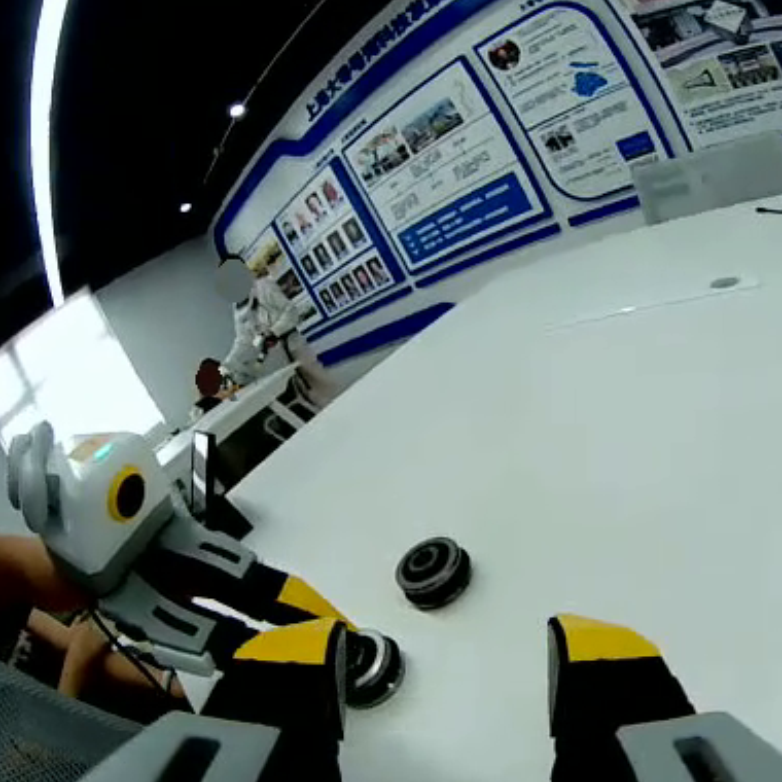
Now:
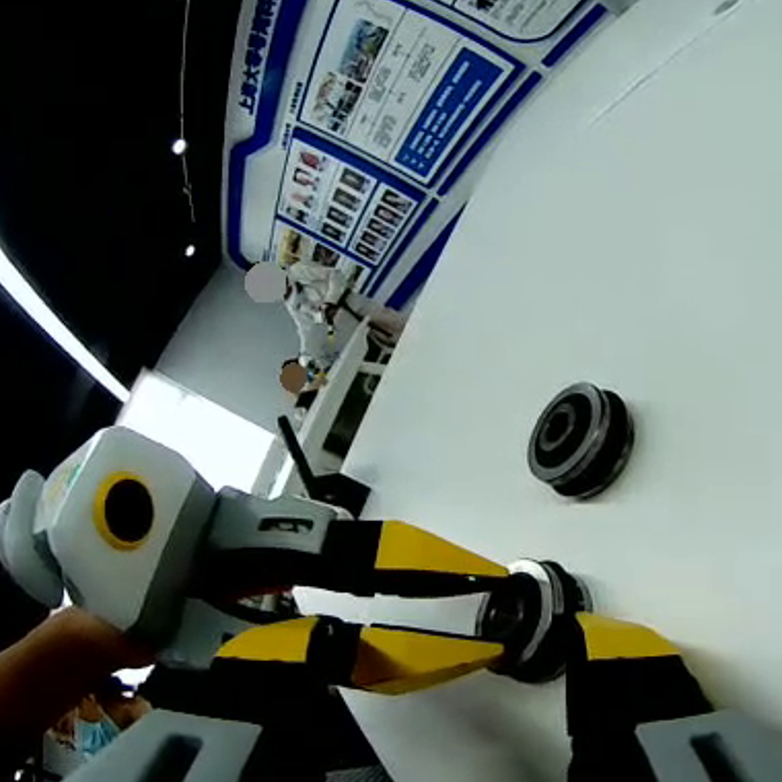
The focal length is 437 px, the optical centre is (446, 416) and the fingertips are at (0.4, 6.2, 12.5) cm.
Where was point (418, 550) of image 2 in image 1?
[306, 600]
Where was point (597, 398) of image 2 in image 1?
[455, 552]
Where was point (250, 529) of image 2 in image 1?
[192, 544]
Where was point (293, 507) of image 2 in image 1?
[227, 541]
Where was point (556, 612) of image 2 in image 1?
[381, 669]
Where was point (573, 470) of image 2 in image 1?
[422, 588]
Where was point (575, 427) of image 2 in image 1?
[434, 563]
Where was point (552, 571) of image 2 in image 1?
[388, 644]
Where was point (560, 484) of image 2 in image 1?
[410, 593]
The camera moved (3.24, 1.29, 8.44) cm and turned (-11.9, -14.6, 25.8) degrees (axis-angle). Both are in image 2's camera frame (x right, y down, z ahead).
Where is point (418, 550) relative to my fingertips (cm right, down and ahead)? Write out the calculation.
Same point in image 1: (306, 600)
Lens distortion: noticeable, but triangulation still works here
Without the rotation = (306, 600) rotated by (11.9, 14.6, -25.8) degrees = (489, 514)
Parallax in x = 489 - 418 = 71 px
Pixels from centre = 489 - 446 = 43 px
Depth = (focal length · move right - pixels from centre · move ahead) / parallax = (437 · 3.24 - 43 · 8.44) / 71 = (1415.88 - 362.92) / 71 = 1052.96 / 71 = 14.8 cm
Right of the camera = (x - centre x) · depth / focal length = (418 - 446) · 14.8 / 437 = -0.9 cm
Down from the camera = (y - centre y) · depth / focal length = (550 - 416) · 14.8 / 437 = 4.5 cm
Offset = (right, down, depth) - fingertips = (-0.9, 4.5, 14.8) - (0.4, 6.2, 12.5) = (-1.3, -1.7, 2.3) cm
Would the fingertips close on that exact spot? no
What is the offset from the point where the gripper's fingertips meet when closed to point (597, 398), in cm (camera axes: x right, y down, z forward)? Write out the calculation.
Same point in image 1: (455, 552)
Lens distortion: too large to triangulate
Depth by eye ≈ 15.3 cm
Right of the camera ≈ 5.5 cm
Down from the camera ≈ -0.7 cm
Offset = (right, down, depth) - fingertips = (5.5, -0.7, 15.3) - (0.4, 6.2, 12.5) = (5.1, -6.9, 2.8) cm
Would the fingertips close on that exact spot? no
